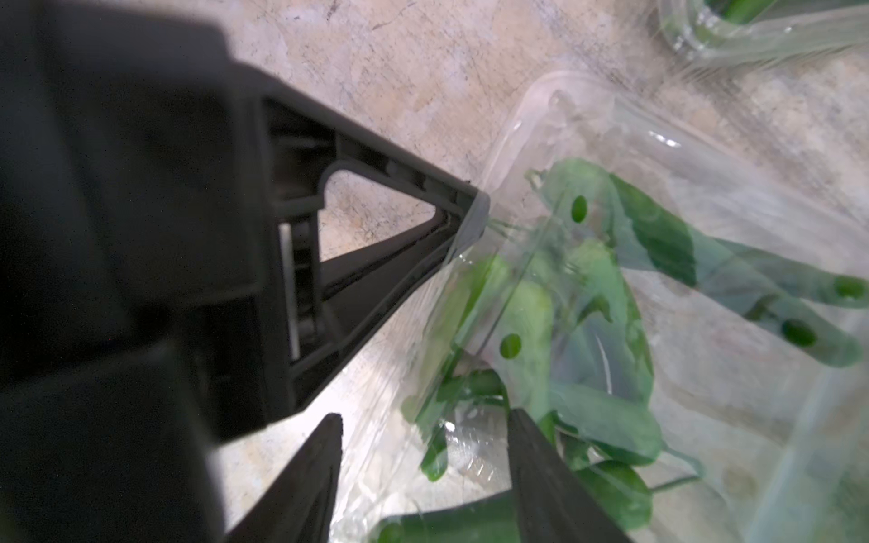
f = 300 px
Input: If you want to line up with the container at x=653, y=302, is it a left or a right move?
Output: right
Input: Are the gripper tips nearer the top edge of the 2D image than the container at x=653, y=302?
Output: no
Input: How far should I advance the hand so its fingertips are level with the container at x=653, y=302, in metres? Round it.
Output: approx. 0.07m
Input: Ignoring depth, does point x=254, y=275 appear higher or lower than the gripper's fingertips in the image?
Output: higher
